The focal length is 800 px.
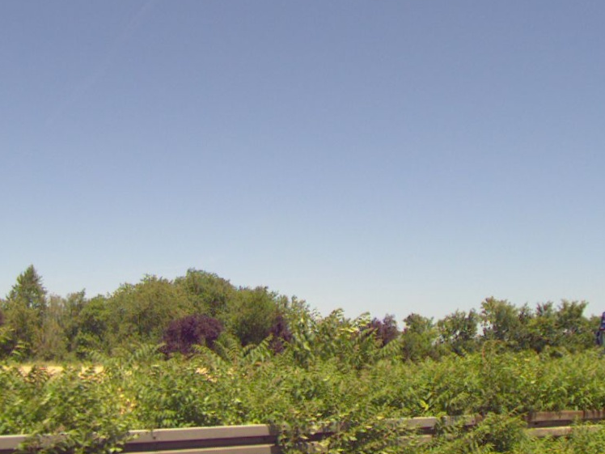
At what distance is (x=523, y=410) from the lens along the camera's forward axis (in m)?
9.50

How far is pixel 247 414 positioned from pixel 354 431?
4.02ft

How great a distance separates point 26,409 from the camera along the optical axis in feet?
20.2

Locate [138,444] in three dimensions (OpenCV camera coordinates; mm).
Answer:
(-1393, 1773, 6550)

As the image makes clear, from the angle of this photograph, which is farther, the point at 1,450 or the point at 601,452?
the point at 601,452

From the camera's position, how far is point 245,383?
26.4 ft

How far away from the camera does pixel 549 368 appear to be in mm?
10208

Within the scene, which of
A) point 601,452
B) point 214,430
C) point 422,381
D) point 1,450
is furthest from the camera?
point 601,452

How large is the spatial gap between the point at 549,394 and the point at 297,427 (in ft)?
13.7

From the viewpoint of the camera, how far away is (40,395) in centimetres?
626

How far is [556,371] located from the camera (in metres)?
10.1

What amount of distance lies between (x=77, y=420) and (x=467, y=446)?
4579 millimetres

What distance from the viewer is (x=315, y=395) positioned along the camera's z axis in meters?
7.84

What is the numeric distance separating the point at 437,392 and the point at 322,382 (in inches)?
49.3

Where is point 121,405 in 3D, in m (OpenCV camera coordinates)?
(-1.60, 1.51, 6.82)

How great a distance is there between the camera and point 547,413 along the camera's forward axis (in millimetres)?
10031

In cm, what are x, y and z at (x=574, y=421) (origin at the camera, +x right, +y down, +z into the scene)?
(324, 226, 990)

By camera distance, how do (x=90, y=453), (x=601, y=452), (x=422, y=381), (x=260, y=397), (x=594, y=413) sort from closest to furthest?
(x=90, y=453), (x=260, y=397), (x=422, y=381), (x=601, y=452), (x=594, y=413)

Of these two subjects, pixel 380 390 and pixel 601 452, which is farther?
pixel 601 452

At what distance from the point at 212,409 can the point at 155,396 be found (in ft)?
2.51

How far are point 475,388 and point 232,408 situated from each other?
3371 millimetres

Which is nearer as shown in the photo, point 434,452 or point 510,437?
point 434,452

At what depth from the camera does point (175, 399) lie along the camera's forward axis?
710 centimetres
